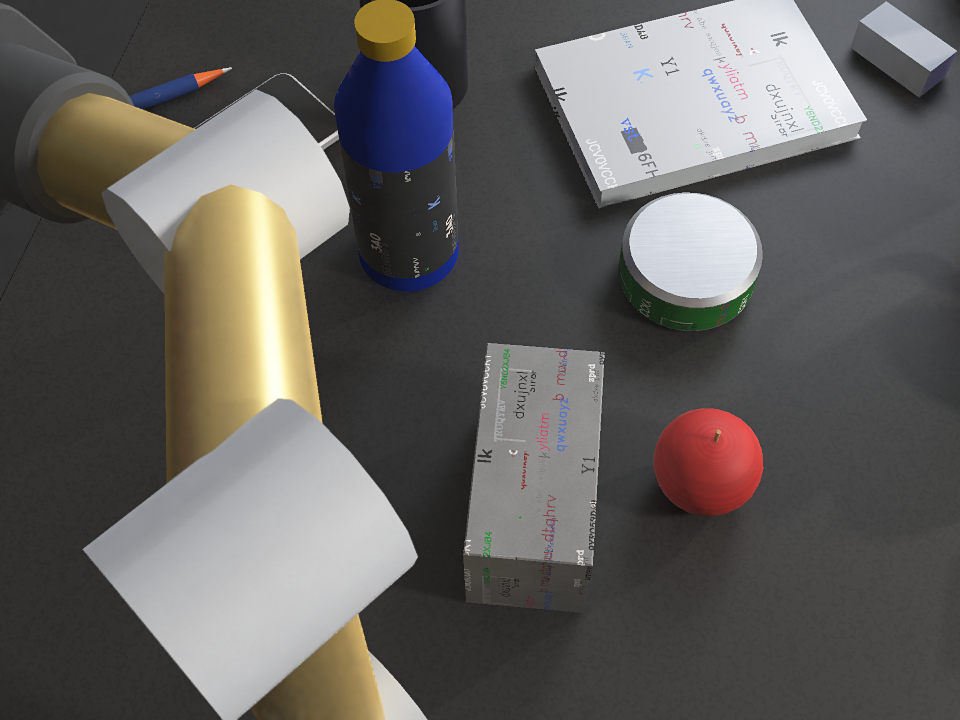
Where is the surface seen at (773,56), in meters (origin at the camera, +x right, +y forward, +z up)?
(0.201, 0.846, 0.207)

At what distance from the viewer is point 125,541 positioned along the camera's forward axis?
0.283m

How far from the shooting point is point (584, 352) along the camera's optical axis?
2.191ft

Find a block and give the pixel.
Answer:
[903, 49]

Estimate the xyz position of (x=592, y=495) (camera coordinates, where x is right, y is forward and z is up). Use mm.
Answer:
(57, 627, -69)

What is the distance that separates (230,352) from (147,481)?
0.411m

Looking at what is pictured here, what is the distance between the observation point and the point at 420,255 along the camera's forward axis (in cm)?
74.5

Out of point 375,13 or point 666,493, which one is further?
point 666,493

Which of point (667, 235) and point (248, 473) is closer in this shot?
point (248, 473)

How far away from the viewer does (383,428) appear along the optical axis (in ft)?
2.393

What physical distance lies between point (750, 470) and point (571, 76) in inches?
12.50

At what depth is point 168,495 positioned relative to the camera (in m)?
0.291

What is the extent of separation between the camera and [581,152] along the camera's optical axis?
0.817m

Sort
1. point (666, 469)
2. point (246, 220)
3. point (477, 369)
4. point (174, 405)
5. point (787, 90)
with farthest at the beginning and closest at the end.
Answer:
point (787, 90) > point (477, 369) > point (666, 469) > point (246, 220) > point (174, 405)

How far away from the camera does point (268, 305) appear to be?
1.140 feet

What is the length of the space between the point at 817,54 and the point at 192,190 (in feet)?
1.919

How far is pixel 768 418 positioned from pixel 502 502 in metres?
0.194

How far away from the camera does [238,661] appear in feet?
0.913

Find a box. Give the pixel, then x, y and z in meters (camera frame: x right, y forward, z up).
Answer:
(534, 478), at (0.028, 0.632, -0.060)
